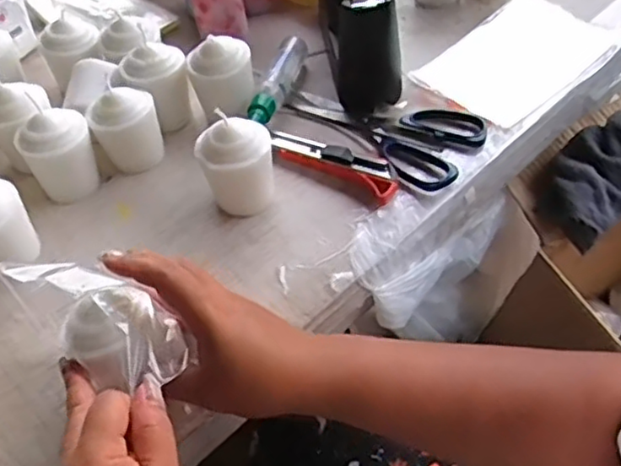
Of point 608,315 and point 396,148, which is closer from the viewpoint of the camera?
point 396,148

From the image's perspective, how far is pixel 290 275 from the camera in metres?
0.490

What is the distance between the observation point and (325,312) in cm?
47.8

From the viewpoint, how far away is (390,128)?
0.582m

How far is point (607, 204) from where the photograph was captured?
624 mm

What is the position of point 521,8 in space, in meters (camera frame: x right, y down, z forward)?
(0.229, -0.243, 0.708)

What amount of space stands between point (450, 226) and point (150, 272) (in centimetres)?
27.0

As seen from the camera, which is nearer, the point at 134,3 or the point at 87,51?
the point at 87,51

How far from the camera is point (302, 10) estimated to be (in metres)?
0.735

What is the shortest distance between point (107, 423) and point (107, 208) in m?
0.258

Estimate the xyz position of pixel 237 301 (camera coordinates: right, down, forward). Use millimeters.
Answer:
(-45, 42, 400)

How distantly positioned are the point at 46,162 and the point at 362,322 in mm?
286

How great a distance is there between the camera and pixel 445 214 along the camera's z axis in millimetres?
532

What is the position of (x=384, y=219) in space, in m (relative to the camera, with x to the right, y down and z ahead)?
(0.059, -0.010, 0.518)

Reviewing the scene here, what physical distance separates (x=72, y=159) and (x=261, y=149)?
16.4 centimetres

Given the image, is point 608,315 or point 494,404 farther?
point 608,315

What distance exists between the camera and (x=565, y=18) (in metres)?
0.674

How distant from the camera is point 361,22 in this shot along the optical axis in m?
0.545

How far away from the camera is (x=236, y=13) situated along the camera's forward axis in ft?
2.242

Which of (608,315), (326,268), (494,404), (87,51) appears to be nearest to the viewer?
(494,404)

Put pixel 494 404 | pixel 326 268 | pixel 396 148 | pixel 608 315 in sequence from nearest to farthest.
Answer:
pixel 494 404, pixel 326 268, pixel 396 148, pixel 608 315

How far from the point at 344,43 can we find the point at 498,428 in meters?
0.347

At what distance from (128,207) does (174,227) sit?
0.049m
